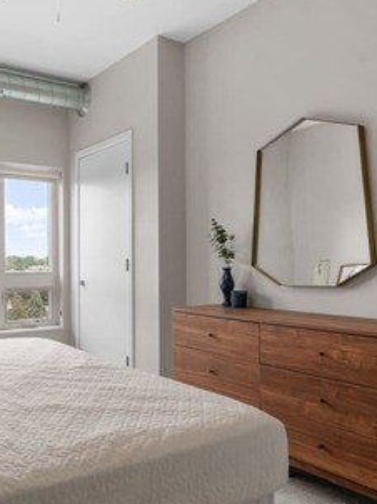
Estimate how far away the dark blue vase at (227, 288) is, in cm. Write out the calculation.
Opposite edges: (228, 266), (225, 307)
True size: about 26.9 cm
Size in pixels = sqrt((228 - 225)^2 + (307 - 266)^2) = 41 px
Focal length: about 490 px
Distance = focal length * true size / size in pixels = 490 * 26.9 / 41 = 321.5 cm
